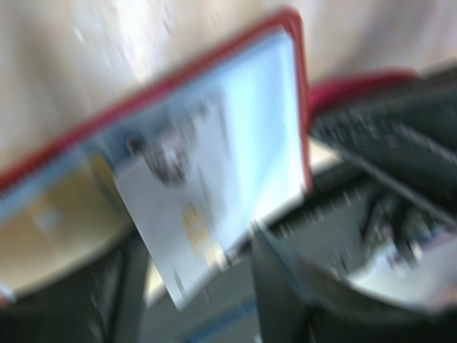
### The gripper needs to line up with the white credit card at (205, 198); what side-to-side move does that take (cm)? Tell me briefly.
From here, 0.3 centimetres to the right.

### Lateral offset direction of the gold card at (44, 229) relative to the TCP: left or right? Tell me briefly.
left

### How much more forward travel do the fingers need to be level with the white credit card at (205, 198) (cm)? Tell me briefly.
1.0 centimetres.

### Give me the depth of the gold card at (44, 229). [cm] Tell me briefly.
Approximately 13.0 centimetres.

